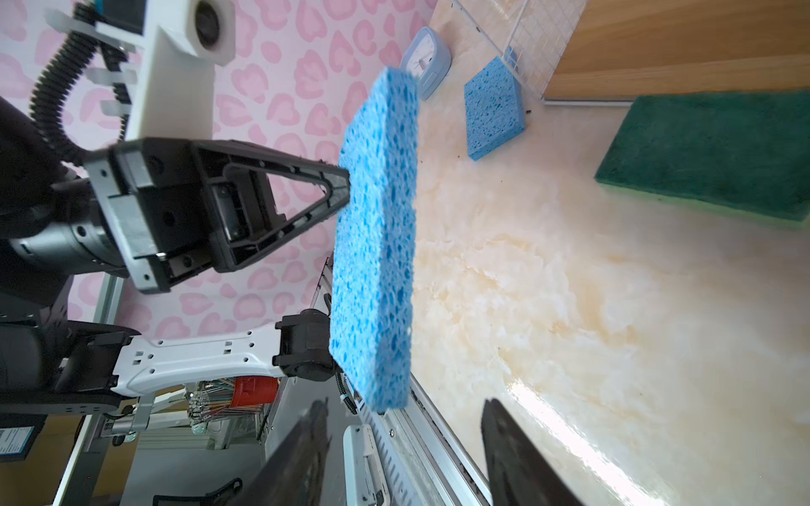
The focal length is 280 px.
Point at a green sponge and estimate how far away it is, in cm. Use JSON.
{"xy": [713, 148], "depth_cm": 19.0}
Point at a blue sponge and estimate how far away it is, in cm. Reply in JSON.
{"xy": [372, 275], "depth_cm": 11.7}
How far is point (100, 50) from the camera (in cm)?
14.9
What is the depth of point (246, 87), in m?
0.552
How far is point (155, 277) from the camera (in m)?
0.134
